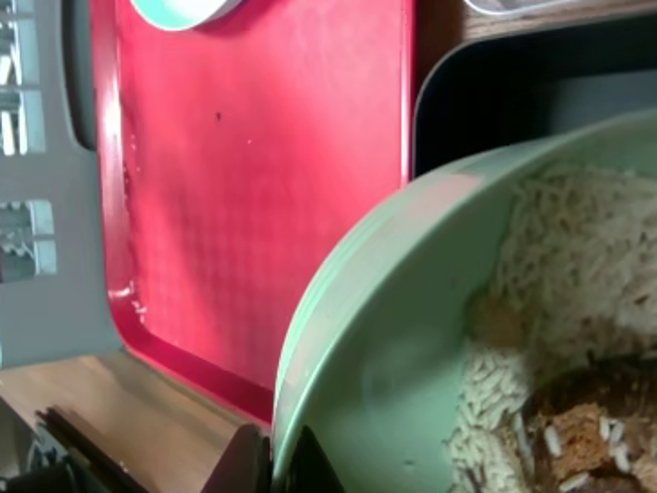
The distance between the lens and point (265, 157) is 315 millimetres.
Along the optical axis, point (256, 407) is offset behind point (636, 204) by 221 millimetres.
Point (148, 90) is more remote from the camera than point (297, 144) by 103 millimetres.
